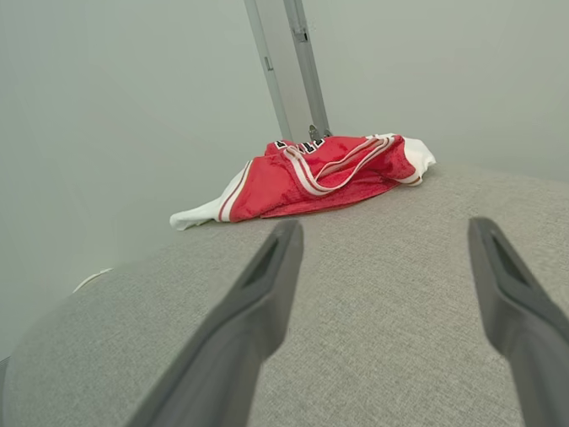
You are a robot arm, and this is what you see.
Operator: Which one is more distant from the lens: pixel (x=246, y=76) or pixel (x=140, y=346)?
Robot: pixel (x=246, y=76)
Operator: Quick one: depth of pixel (x=33, y=51), in m? No need to be exact.
Robot: about 0.73 metres
Operator: Out of pixel (x=45, y=136) and pixel (x=433, y=168), which one is the farther away?
Robot: pixel (x=45, y=136)
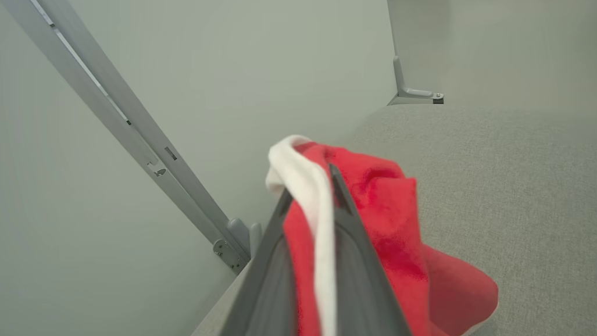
Operator: Which one is more distant from the lens: pixel (x=514, y=199) or pixel (x=589, y=295)?
Robot: pixel (x=514, y=199)
Operator: Quick one: depth of pixel (x=40, y=157), in m? No need to be exact.
Robot: about 0.42 metres
Operator: Out of pixel (x=192, y=250) and pixel (x=543, y=175), which one is the farther away?
Robot: pixel (x=192, y=250)
